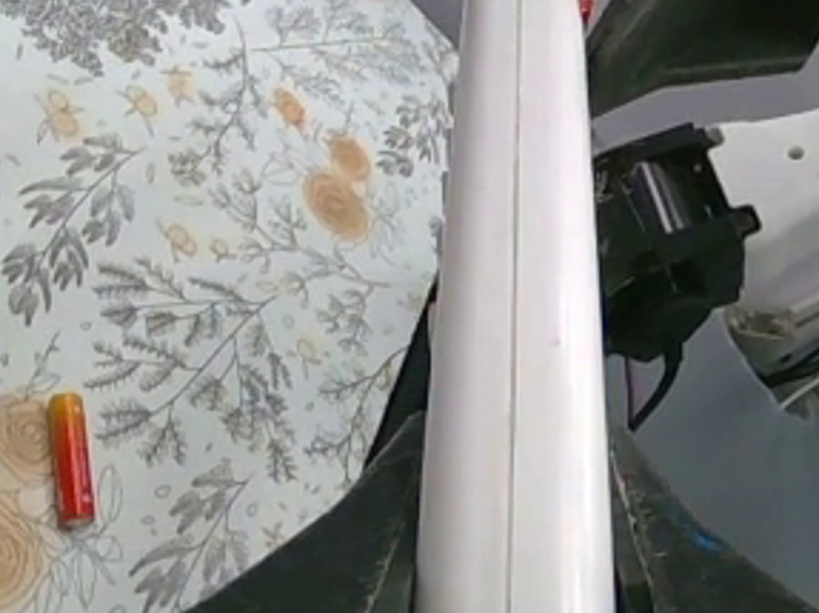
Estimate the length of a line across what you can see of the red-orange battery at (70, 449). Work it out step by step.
True size: about 4.4 cm
Edge pixels: (65, 393), (77, 527)
Apparent size = sqrt((77 - 65)^2 + (527 - 393)^2) = 135 px
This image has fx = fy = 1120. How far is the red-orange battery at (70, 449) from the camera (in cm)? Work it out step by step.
Distance = focal length * true size / apparent size = 1120 * 4.4 / 135 = 36.5 cm
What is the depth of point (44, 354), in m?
0.367
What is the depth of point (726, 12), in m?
0.196
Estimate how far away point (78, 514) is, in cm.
33.8
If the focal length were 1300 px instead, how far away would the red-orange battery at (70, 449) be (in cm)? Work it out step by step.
Distance = focal length * true size / apparent size = 1300 * 4.4 / 135 = 42.4 cm
